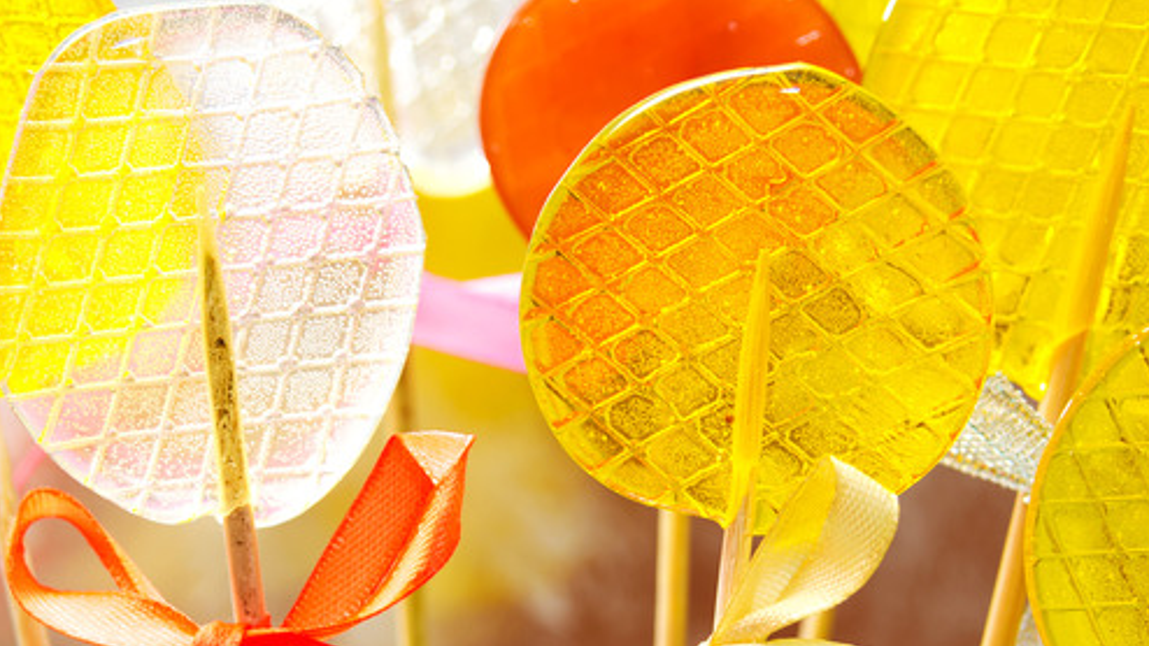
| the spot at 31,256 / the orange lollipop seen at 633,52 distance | 0.08m |
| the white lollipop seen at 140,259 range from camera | 0.28m |
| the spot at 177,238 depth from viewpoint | 0.28m |
